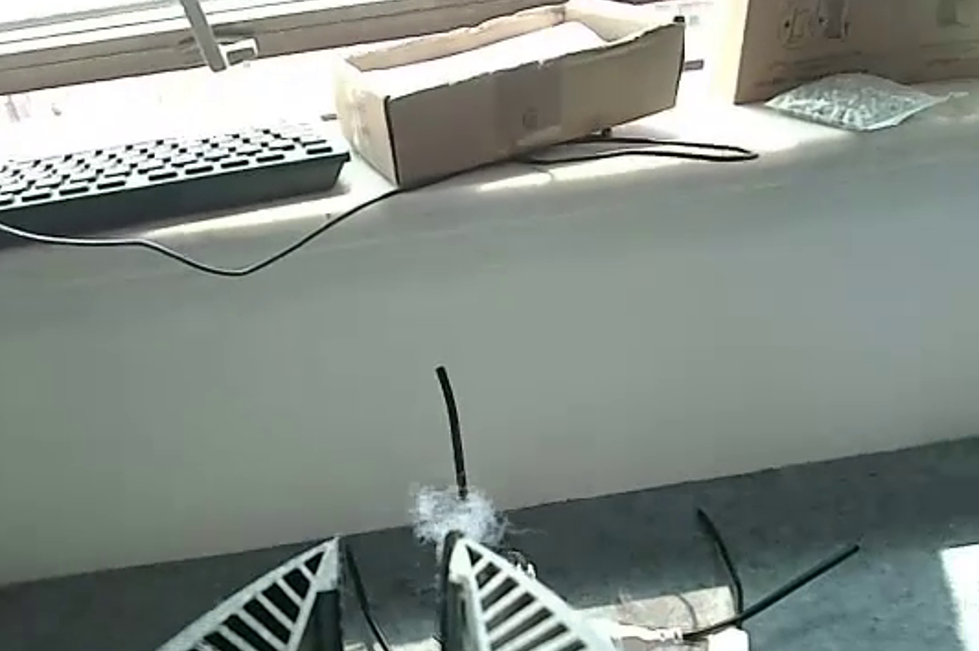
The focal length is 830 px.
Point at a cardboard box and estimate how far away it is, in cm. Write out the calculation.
Location: (433, 107)
Edges: (344, 131), (683, 39)
Apparent size = √((683 - 344)² + (131 - 39)²) = 351 px
Real size ≈ 21.5 cm
Depth = focal length · real size / apparent size = 830 · 21.5 / 351 = 50.8 cm
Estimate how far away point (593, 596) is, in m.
0.542
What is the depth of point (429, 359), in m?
0.542
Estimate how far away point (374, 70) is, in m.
0.551
